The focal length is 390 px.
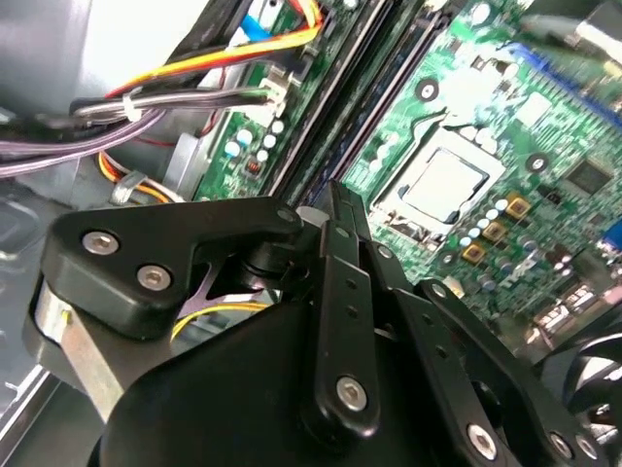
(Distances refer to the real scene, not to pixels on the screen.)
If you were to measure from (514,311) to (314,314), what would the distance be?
234 mm

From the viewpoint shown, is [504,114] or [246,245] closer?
[246,245]

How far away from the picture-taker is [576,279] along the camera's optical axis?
0.246m

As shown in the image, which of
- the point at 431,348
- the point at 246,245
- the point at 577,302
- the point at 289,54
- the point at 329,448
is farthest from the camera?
the point at 577,302

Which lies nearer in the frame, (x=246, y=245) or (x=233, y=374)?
(x=233, y=374)

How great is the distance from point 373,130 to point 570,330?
0.192 meters

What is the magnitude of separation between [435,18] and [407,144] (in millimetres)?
62

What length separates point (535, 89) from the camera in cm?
18.9

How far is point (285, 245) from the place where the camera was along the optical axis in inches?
4.48

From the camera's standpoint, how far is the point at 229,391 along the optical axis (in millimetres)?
63

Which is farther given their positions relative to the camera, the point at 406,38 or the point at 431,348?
the point at 406,38

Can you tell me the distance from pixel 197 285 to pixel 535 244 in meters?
0.207

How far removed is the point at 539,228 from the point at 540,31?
12.4 cm

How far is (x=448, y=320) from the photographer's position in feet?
0.370

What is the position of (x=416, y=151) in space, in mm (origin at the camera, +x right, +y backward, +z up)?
(57, -206, 42)

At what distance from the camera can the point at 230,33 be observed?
0.466ft

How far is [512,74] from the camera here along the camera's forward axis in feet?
0.602

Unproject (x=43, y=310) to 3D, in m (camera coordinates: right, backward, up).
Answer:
(-0.054, -0.077, -0.016)

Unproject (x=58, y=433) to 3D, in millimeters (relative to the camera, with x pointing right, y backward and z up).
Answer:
(-129, -196, -105)

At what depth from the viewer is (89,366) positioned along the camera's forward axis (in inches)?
2.76

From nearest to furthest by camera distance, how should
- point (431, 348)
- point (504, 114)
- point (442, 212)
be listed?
point (431, 348) < point (504, 114) < point (442, 212)

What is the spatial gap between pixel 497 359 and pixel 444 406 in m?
0.040

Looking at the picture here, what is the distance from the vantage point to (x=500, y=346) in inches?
4.25
